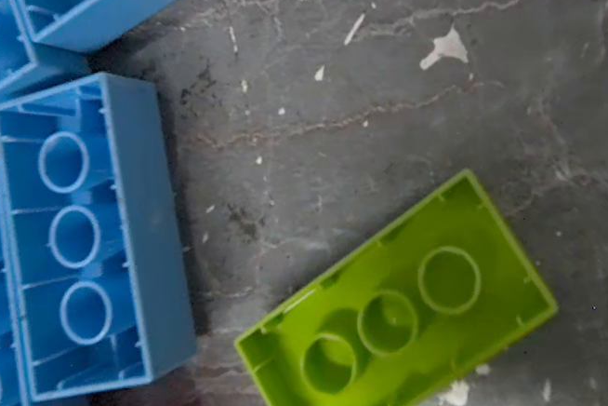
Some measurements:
[request] If the blue lego near 99,288 had been mistakenly moved to exactly where the green brick near 434,296 is, which way would it need to go back in the image, right or left? Format: JSON
[reply] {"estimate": "left"}
[request] Between the blue lego near 99,288 and the image centre, which has the smaller pixel x-coordinate, the centre or the object? Format: JSON
[reply] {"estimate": "the object"}
